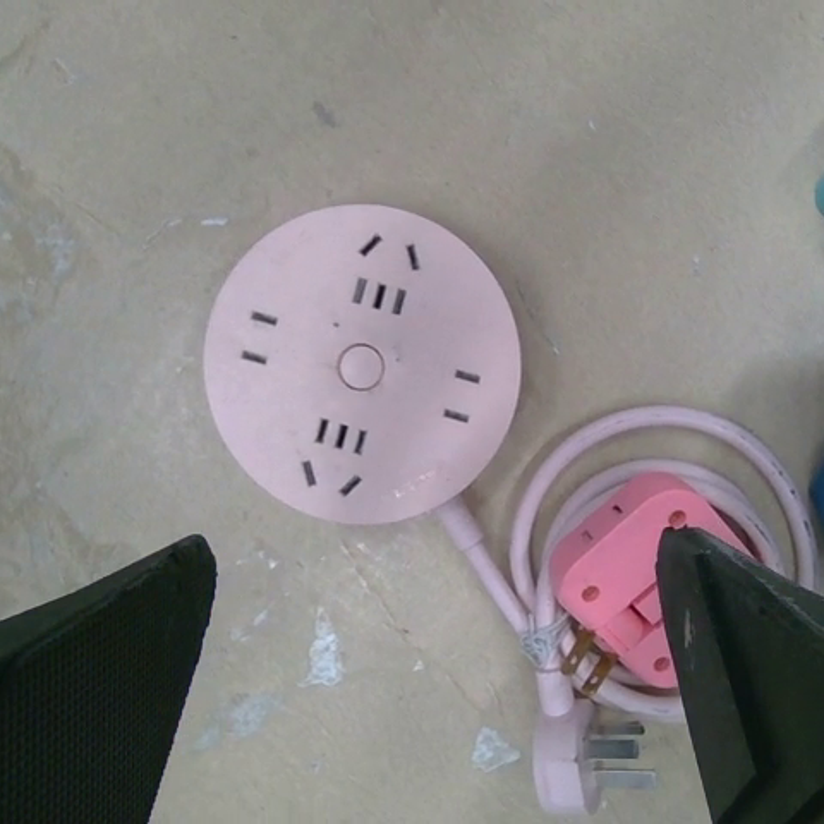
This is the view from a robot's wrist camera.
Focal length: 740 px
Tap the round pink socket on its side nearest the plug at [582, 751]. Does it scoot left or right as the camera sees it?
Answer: left
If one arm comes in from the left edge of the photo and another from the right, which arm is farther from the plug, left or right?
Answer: left
